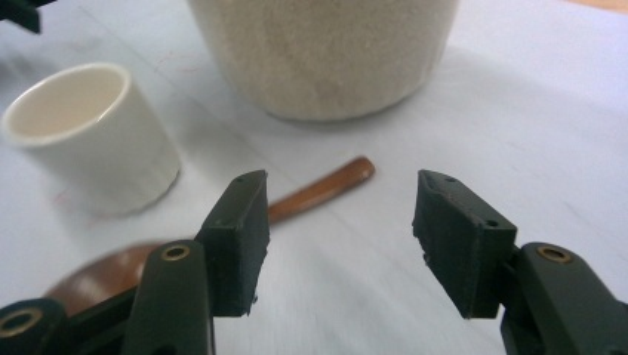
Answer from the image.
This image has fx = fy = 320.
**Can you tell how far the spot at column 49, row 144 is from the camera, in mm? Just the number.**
145

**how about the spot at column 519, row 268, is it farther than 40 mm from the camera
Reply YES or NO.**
YES

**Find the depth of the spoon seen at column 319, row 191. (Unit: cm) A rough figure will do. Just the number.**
19

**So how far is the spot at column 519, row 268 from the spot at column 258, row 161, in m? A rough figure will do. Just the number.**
0.17

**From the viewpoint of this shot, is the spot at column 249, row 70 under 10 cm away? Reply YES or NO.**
NO

